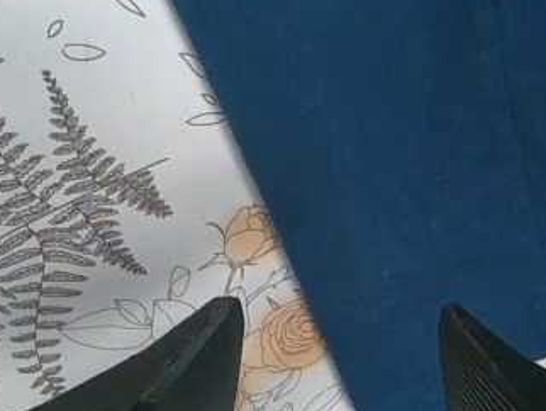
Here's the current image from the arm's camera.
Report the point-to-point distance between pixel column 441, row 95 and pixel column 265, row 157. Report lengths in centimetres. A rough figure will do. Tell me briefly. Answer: Looks like 6 centimeters.
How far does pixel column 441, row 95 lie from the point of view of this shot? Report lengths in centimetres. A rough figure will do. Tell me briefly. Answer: Close to 20 centimeters.
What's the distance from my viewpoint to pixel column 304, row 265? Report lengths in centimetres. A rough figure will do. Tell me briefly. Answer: Somewhere near 21 centimeters.
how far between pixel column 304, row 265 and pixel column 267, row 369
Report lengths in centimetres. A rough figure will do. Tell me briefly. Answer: Roughly 4 centimeters.
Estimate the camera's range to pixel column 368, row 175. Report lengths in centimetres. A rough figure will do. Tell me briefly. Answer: About 20 centimeters from the camera.
